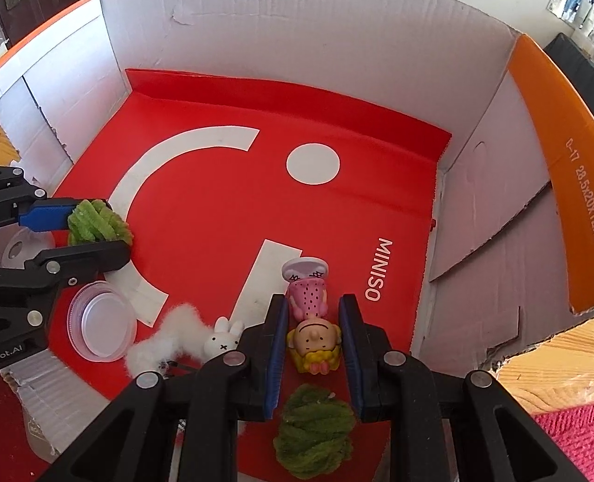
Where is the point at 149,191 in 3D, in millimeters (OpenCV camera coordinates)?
(-91, -30, 159)

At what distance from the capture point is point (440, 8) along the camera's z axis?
88 millimetres

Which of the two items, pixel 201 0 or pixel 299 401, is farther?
pixel 201 0

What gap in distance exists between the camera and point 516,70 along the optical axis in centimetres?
8.3

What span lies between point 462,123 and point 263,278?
14.1cm

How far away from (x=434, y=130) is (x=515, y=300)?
11.8 cm

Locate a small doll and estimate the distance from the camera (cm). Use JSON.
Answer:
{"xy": [310, 319], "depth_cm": 10.8}

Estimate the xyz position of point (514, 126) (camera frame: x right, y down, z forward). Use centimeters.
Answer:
(9.0, -4.7, 8.7)

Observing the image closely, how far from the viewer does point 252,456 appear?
9.5 cm

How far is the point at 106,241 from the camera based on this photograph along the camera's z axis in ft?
0.40

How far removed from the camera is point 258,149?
6.81 inches

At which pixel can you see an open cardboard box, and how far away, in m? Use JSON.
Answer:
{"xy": [360, 28], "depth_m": 0.115}

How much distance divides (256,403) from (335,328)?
48mm

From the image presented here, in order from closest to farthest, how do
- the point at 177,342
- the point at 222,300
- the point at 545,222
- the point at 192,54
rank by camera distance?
1. the point at 545,222
2. the point at 177,342
3. the point at 222,300
4. the point at 192,54

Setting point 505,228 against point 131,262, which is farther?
point 131,262

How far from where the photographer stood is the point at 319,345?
3.94 inches

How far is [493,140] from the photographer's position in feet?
0.35

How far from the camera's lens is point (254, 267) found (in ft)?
0.46

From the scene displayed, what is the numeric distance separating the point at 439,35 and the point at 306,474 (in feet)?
0.65
